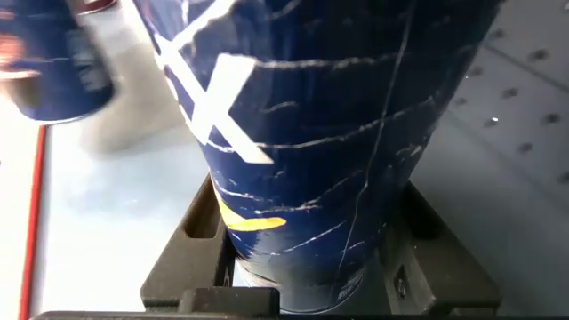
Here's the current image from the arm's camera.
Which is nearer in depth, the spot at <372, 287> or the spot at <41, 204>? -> The spot at <372, 287> is in front.
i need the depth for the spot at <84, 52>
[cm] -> Somewhere near 16.6 cm.
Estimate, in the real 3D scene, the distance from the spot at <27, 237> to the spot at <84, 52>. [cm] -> Around 12.5 cm, point to point.
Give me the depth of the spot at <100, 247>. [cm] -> 17.9 cm.
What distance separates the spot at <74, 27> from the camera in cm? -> The spot at <74, 27> sits about 15.7 cm away.
